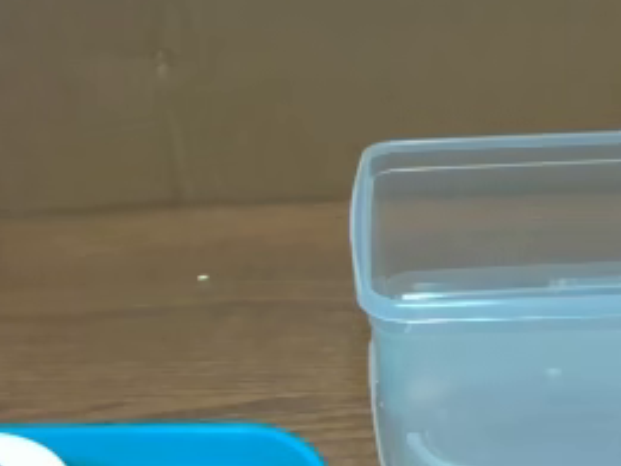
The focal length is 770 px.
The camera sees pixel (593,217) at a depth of 44 cm.
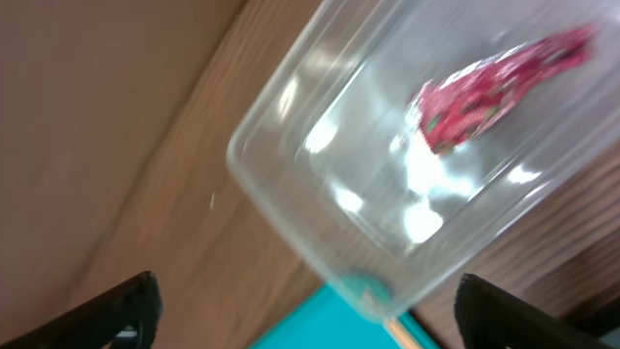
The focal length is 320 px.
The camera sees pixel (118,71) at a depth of 33 cm.
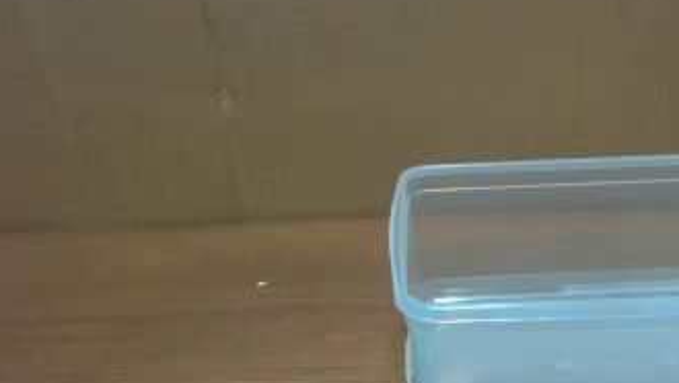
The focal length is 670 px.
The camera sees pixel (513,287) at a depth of 46 cm.
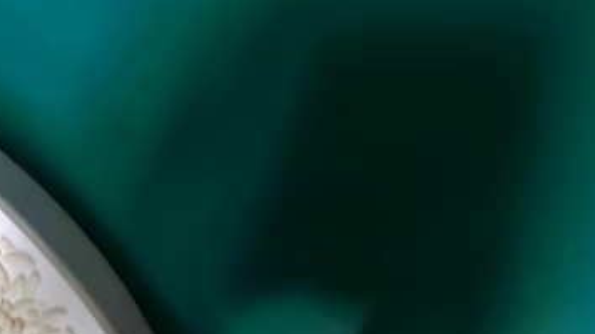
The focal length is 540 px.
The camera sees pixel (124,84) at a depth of 9 cm.
